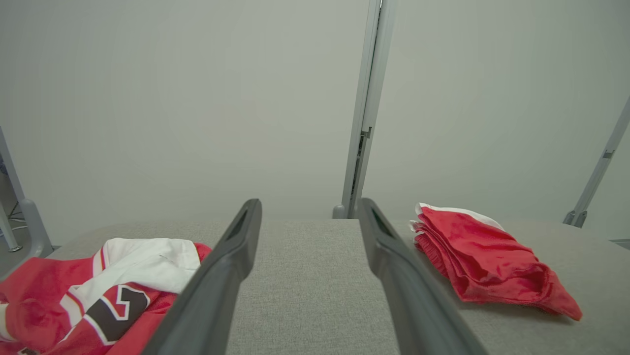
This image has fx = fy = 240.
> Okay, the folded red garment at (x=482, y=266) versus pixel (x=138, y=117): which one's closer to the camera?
the folded red garment at (x=482, y=266)
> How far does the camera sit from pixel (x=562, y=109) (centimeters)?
roughly 76.7 centimeters
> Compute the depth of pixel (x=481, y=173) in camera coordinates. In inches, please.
roughly 31.9 inches
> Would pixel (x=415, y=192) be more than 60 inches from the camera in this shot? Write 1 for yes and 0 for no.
0
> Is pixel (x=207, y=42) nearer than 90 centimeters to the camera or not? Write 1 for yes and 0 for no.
1
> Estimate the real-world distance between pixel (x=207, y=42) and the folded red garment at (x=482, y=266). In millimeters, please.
roughly 691 millimeters
